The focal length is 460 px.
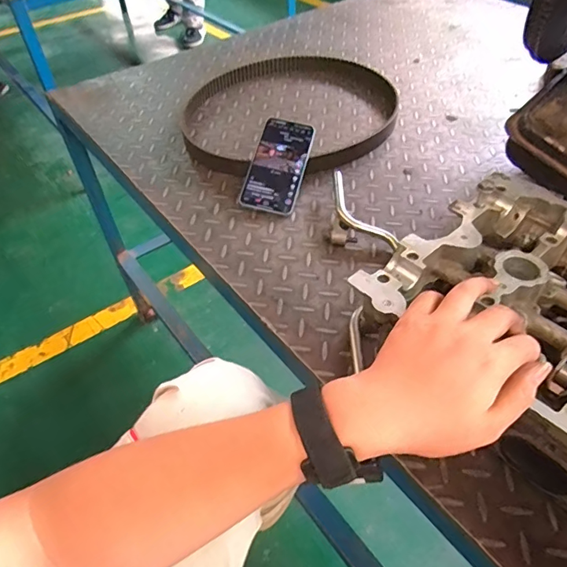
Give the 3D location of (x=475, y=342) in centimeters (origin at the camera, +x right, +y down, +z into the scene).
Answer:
(12.6, 3.9, 30.3)

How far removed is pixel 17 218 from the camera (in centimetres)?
164.1

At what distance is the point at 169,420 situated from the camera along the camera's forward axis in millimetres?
369

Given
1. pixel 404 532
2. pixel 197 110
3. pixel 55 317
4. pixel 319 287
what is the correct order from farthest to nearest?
pixel 55 317 > pixel 404 532 > pixel 197 110 > pixel 319 287

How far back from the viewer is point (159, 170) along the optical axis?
0.700 m

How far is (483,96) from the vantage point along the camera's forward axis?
80.7cm

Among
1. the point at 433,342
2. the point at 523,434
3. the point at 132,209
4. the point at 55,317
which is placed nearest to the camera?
the point at 433,342

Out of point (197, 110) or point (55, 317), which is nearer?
point (197, 110)

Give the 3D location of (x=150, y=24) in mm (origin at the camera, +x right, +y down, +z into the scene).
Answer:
(-669, -1300, 2317)

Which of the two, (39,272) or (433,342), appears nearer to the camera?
(433,342)

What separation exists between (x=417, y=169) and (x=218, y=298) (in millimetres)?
795

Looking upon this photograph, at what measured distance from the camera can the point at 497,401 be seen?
0.289 meters

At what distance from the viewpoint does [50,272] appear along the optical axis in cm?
143.8

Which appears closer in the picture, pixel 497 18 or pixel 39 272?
pixel 497 18

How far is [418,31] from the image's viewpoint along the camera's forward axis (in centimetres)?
95.0

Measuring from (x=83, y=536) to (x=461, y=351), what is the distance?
0.866 ft

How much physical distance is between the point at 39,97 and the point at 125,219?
56.3 cm

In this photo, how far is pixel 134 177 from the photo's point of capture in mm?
690

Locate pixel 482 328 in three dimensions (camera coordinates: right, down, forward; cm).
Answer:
(13.6, 3.1, 31.5)

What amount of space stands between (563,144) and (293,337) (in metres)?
0.419

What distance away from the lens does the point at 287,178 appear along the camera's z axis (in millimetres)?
640

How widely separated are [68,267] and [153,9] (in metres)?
1.519

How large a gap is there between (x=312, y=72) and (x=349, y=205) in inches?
14.48
